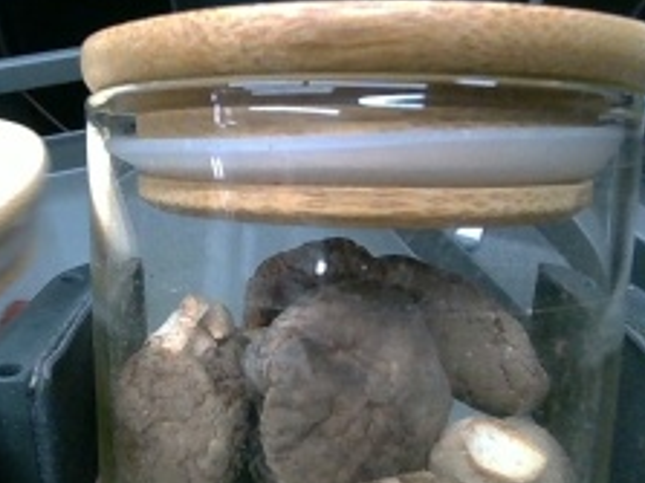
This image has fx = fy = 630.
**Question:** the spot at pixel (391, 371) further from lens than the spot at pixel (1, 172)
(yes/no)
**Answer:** No

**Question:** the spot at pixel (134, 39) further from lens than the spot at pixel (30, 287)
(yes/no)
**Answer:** No

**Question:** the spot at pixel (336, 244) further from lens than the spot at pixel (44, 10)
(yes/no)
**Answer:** No

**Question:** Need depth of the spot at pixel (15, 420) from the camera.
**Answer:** 6.4 cm

